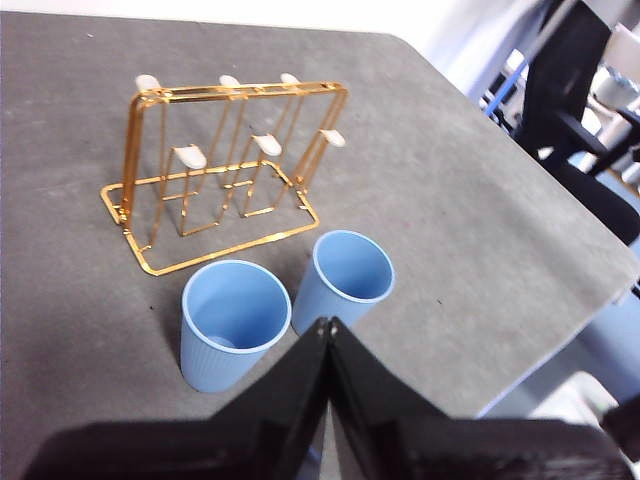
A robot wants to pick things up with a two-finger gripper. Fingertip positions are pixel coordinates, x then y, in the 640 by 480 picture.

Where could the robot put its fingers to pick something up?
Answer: [[247, 102], [264, 125]]

